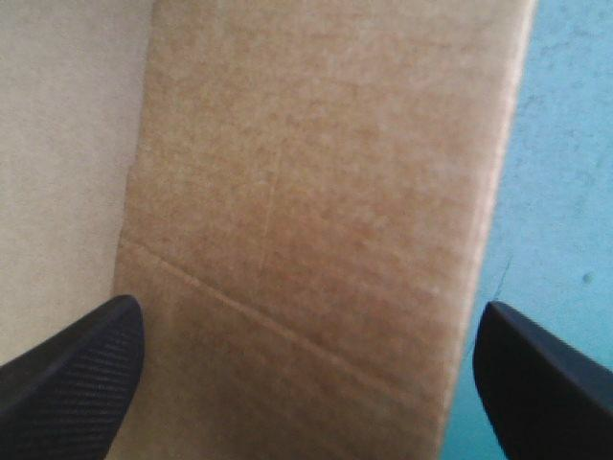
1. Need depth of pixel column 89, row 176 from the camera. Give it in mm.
approx. 190 millimeters
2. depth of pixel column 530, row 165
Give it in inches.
approx. 7.5 inches
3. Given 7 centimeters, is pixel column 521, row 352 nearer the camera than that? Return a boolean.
false
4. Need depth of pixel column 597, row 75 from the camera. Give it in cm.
approx. 18.8 centimeters
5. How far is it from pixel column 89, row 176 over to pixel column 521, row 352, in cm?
approx. 16.5 centimeters
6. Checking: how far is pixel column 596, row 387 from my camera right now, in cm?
approx. 8.1 centimeters
